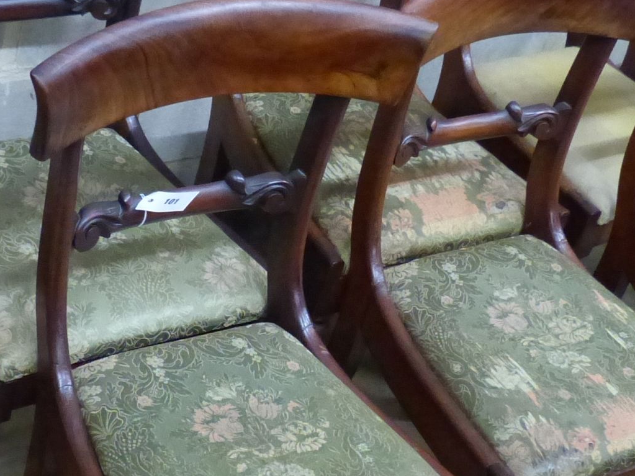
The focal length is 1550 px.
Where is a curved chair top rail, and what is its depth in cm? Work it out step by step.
Pixel: (226, 60)
Edge pixels: (36, 86), (431, 30)
Span in pixels = √((431 - 36)² + (86 - 30)²) = 399 px
True span ≈ 45.3 cm
Distance = focal length × true span / span in pixels = 1550 × 45.3 / 399 = 176.0 cm
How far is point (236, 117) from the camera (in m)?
2.386
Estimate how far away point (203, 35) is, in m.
1.737
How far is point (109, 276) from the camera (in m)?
2.035
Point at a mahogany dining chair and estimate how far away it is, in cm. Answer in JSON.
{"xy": [241, 406], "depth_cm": 191.7}
